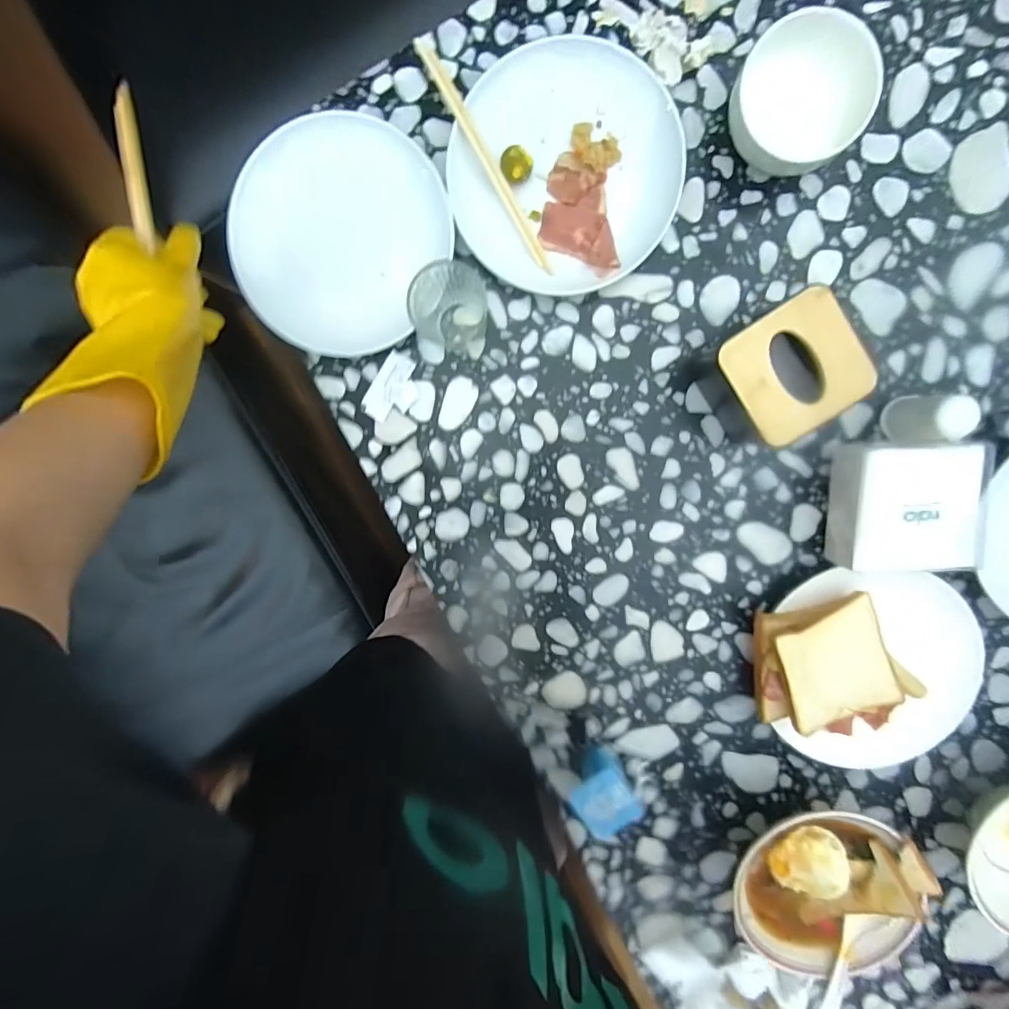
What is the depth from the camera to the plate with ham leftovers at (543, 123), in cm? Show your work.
Opposite edges: (565, 35), (565, 297)
Real span parallel to the image plane ≈ 25.4 cm
Apparent span = 297 - 35 = 262 px
Focal length ≈ 490 px
Distance = focal length * real span / apparent span = 490 * 25.4 / 262 = 47.5 cm
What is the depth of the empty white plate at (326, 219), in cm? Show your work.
Opposite edges: (339, 110), (339, 358)
Real span parallel to the image plane ≈ 24.9 cm
Apparent span = 358 - 110 = 248 px
Distance = focal length * real span / apparent span = 490 * 24.9 / 248 = 49.2 cm
